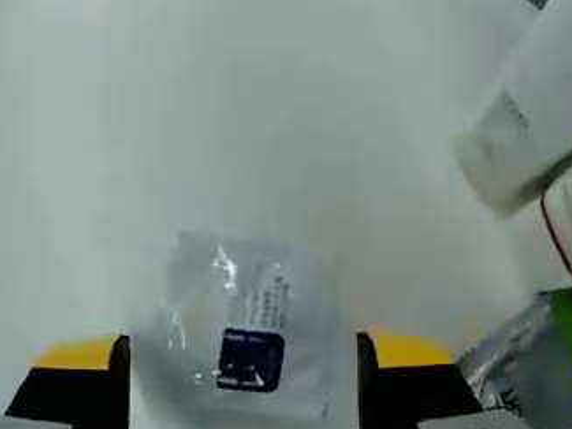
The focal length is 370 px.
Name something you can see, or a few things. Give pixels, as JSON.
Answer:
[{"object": "small clear sachet", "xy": [242, 324]}]

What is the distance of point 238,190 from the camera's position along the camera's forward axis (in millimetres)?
146

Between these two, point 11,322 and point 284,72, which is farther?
point 284,72

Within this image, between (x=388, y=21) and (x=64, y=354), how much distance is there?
0.209m

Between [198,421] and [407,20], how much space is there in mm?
218

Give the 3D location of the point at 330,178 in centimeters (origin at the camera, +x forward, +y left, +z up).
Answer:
(15.0, -1.8, 1.4)

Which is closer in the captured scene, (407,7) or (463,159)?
(463,159)

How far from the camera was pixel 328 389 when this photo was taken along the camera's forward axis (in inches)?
4.89

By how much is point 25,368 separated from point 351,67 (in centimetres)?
19.9

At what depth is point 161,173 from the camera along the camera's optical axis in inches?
5.75

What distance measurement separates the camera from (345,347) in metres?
0.130

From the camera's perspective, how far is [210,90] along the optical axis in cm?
16.0

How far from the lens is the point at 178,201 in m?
0.143

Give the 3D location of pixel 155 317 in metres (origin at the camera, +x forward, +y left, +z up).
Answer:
(0.128, 0.047, -0.039)

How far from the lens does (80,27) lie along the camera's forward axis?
0.562 feet

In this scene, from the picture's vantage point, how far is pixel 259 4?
0.590 feet

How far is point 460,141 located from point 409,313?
0.076m

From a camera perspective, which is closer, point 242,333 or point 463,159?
point 242,333
